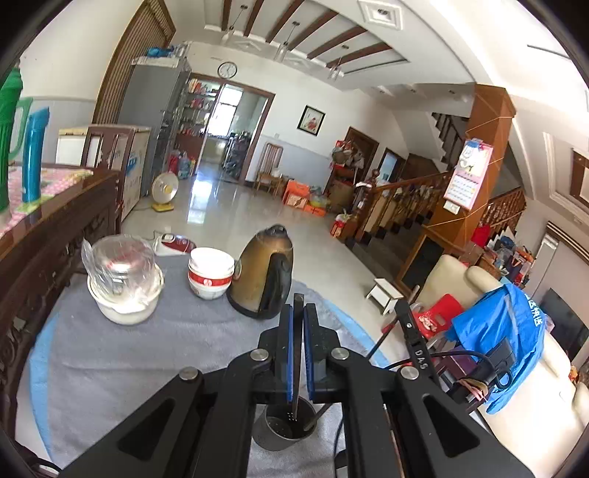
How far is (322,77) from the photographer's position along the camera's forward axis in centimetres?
349.1

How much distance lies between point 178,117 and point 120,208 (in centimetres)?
267.8

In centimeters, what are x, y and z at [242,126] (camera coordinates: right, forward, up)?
(-108.9, 411.4, 263.6)

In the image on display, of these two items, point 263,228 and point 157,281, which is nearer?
point 157,281

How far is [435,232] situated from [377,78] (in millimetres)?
2723

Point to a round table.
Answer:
[110, 368]

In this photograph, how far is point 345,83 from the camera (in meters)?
3.448

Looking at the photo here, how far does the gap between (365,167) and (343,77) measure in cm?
242.3

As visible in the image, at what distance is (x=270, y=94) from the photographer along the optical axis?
3644 mm

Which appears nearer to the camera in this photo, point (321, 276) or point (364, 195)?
point (321, 276)

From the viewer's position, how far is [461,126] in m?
3.616

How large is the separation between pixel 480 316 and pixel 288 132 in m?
4.491

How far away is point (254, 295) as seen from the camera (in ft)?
1.772

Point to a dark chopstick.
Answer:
[297,309]

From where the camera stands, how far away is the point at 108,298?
0.315 m

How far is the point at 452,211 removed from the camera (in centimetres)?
179.6

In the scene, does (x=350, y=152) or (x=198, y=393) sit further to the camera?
(x=350, y=152)

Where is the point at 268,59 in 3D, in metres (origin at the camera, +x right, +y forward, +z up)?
(-0.501, 3.189, 3.779)

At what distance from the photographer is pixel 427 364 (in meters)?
0.142

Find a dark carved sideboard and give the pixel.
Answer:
(44, 235)
